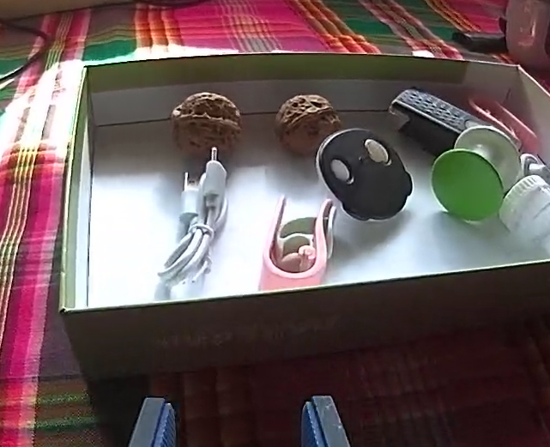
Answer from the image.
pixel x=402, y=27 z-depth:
0.403m.
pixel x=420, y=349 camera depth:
0.173m.
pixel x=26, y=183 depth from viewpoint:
0.220m.
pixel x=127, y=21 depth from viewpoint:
0.363m.
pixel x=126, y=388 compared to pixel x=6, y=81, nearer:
Pixel x=126, y=388.
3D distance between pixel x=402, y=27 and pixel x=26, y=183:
0.317m.
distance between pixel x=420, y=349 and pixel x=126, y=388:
0.099m.
